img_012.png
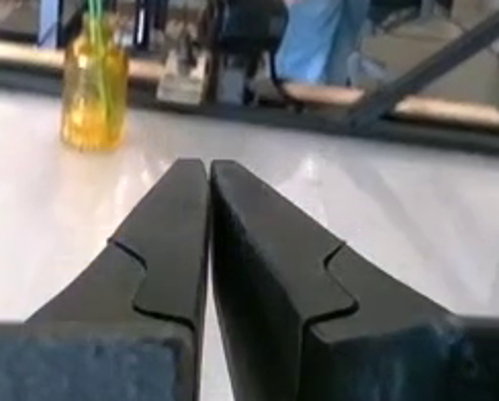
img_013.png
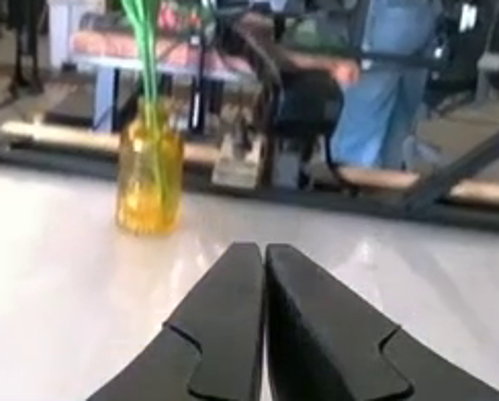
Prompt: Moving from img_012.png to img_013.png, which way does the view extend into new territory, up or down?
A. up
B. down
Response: A

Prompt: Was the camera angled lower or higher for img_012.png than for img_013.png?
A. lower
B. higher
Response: A

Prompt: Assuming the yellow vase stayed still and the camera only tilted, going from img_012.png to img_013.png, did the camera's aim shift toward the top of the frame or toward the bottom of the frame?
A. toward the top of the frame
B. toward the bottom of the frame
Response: A

